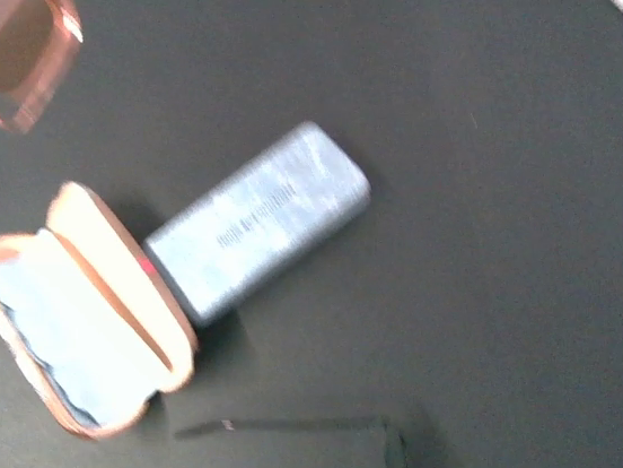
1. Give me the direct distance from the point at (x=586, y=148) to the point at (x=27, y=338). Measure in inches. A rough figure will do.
approx. 17 in
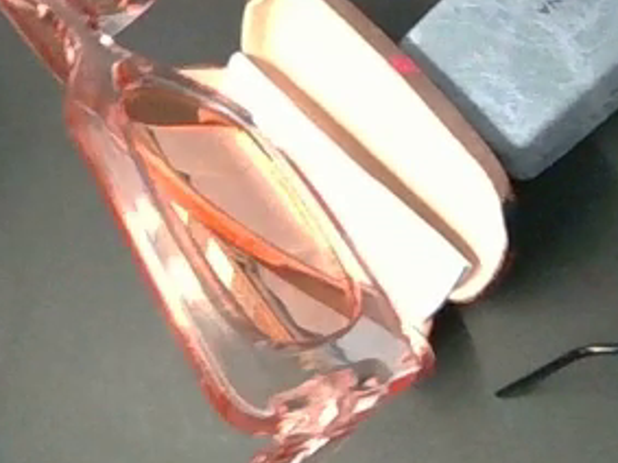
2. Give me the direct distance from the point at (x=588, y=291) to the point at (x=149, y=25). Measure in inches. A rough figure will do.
approx. 10 in
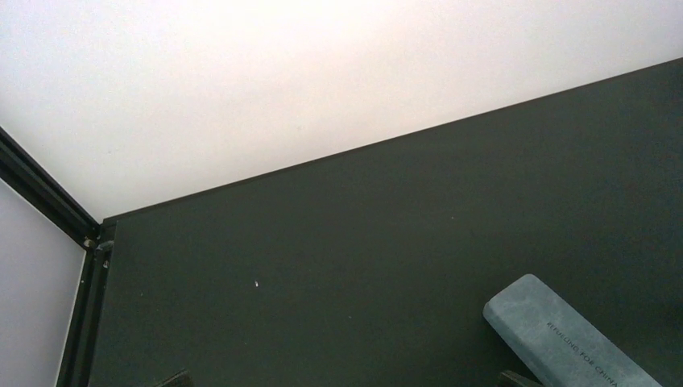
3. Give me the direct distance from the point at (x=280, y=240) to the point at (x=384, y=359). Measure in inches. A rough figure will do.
approx. 8 in
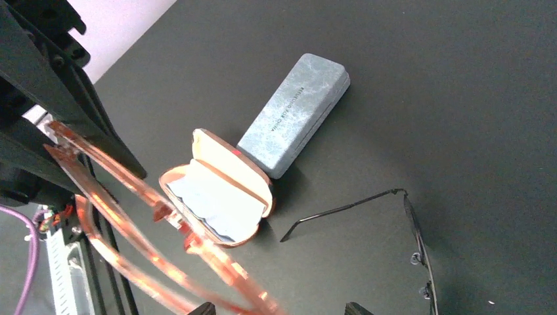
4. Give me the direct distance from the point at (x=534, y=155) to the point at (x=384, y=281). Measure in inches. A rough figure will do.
approx. 7 in
